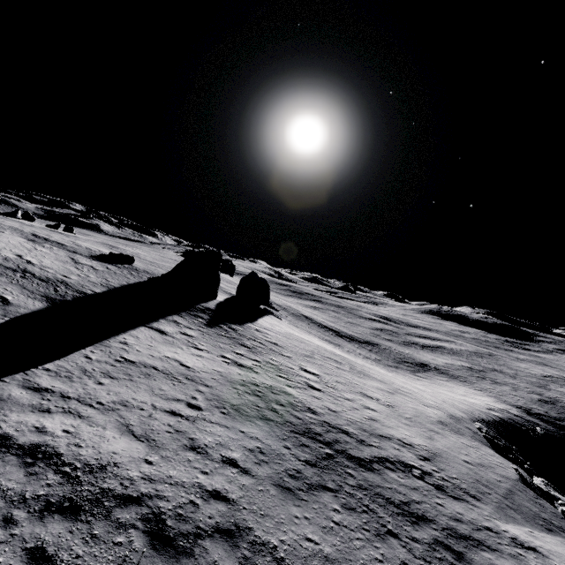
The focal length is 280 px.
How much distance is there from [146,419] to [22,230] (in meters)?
40.3

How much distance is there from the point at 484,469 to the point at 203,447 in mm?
15222

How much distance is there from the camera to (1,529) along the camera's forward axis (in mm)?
5945

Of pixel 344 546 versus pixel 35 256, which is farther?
pixel 35 256

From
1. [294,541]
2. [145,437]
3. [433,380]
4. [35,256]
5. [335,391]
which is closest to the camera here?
[294,541]

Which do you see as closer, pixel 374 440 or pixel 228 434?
pixel 228 434

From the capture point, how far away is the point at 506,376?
76.9m

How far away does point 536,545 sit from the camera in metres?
10.6

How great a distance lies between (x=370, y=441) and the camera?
14.1 m

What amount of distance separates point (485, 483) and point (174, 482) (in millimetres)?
14722

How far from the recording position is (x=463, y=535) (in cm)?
993

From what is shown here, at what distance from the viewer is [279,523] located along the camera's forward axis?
812 cm

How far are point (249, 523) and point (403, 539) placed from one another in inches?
201

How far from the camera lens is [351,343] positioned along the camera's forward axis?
70.6m

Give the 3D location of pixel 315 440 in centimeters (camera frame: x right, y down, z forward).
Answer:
(150, 714, 1280)

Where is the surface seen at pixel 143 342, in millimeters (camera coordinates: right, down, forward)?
(-8552, 3719, 17375)

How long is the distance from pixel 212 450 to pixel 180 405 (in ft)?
9.48

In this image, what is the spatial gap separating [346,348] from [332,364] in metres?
37.7

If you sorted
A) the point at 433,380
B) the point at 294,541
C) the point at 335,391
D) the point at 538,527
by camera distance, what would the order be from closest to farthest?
the point at 294,541
the point at 538,527
the point at 335,391
the point at 433,380

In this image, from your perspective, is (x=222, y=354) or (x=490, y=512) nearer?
(x=490, y=512)

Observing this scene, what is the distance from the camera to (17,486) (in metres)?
6.88

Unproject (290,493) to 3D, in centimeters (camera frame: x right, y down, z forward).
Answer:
(28, 698, 932)

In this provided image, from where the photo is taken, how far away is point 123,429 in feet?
32.4
